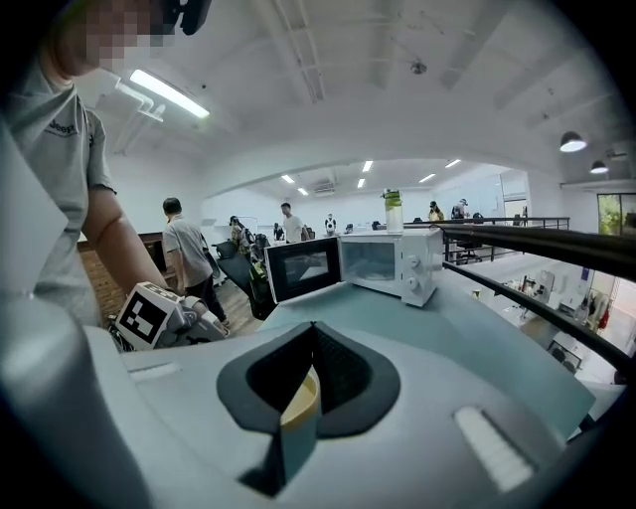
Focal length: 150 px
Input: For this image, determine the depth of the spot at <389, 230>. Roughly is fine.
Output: 58 centimeters, roughly.
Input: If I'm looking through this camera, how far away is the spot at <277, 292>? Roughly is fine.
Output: I'd estimate 62 centimeters.
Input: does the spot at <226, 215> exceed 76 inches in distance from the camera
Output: yes
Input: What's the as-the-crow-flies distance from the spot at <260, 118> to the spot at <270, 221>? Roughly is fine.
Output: 356 centimeters or so.
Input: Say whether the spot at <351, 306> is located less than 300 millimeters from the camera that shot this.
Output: no
